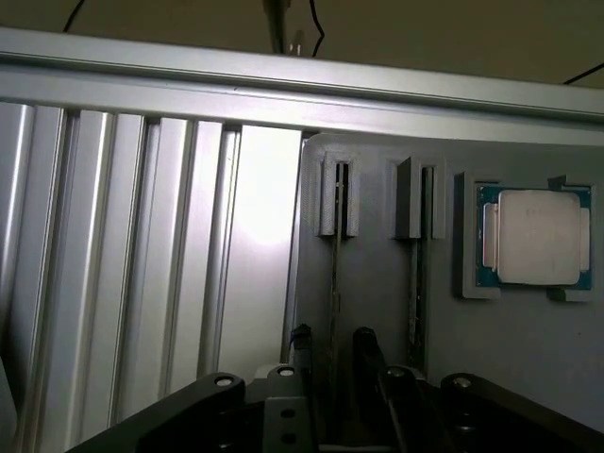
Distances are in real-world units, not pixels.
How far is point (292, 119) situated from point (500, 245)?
4.46 inches

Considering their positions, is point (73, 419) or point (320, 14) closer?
point (73, 419)

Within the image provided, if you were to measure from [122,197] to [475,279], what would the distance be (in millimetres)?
171

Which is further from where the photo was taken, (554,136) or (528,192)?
(554,136)

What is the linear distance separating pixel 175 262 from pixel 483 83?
17.9 cm

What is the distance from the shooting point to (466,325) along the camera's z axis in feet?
0.570

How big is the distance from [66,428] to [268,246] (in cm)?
12.9

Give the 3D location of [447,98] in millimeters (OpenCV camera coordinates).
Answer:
(74, -67, 187)

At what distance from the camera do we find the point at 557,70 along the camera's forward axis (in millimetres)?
1082

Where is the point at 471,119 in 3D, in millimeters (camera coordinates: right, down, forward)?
(88, -58, 192)

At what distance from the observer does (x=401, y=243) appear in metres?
0.175

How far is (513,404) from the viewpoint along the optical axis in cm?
8.7

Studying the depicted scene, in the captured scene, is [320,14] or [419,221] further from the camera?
[320,14]

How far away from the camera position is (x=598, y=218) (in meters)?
0.170

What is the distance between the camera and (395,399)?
0.092 metres

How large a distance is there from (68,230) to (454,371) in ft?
0.644

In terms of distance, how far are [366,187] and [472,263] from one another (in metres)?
0.059

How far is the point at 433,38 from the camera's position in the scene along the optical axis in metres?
1.076

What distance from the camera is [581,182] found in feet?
0.553

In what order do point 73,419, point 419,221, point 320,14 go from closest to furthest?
point 419,221, point 73,419, point 320,14

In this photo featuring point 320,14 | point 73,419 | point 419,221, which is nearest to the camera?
point 419,221

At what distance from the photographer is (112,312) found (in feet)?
0.585

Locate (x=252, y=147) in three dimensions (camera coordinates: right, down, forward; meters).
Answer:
(-0.024, -0.041, 0.183)
